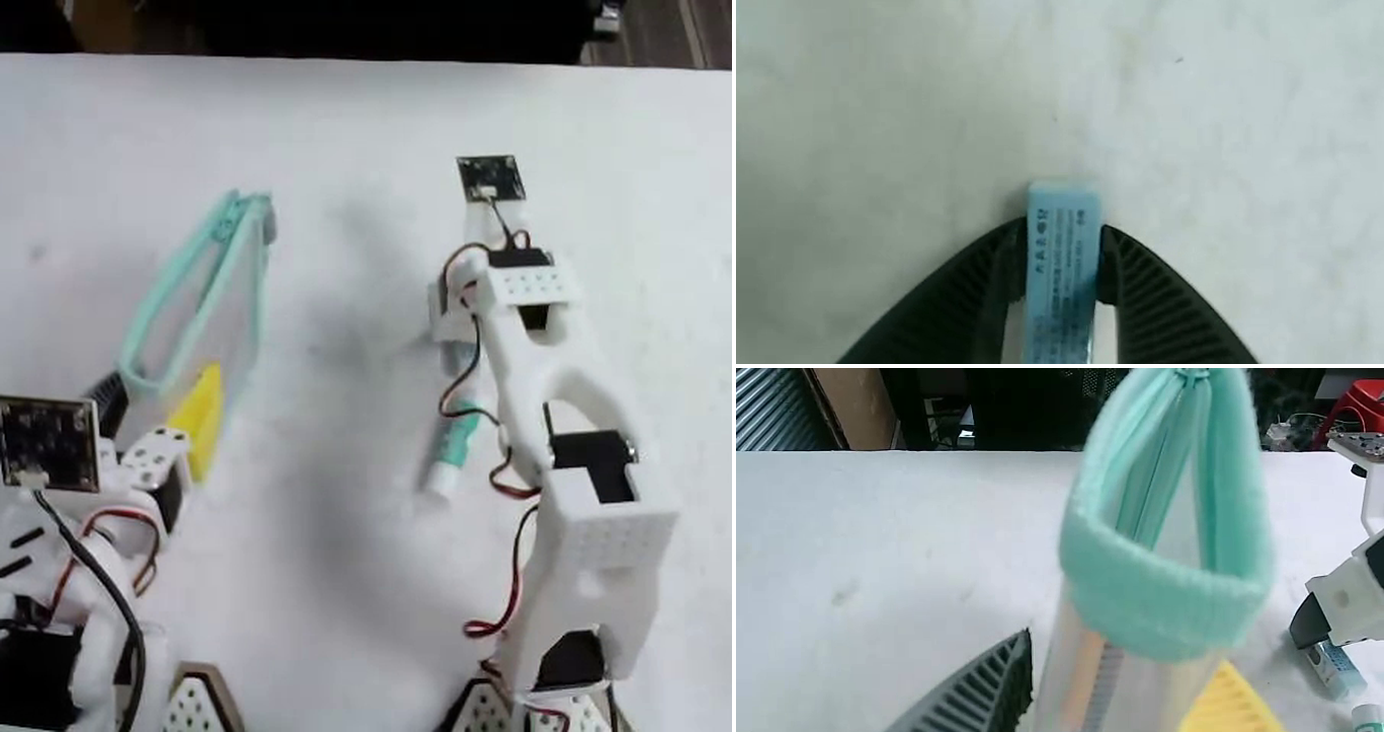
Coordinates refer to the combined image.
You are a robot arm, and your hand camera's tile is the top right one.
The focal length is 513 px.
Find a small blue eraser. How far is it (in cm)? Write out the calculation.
Location: (1062, 304)
Edge pixels: (1026, 304), (1094, 307)
Size in pixels = sqrt((1094 - 1026)^2 + (307 - 304)^2) = 68 px
Actual size ≈ 1.6 cm
Depth = focal length * actual size / size in pixels = 513 * 1.6 / 68 = 12.1 cm
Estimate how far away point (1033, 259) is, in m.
0.119
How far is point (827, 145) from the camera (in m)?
0.131
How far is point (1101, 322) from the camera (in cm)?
13.0
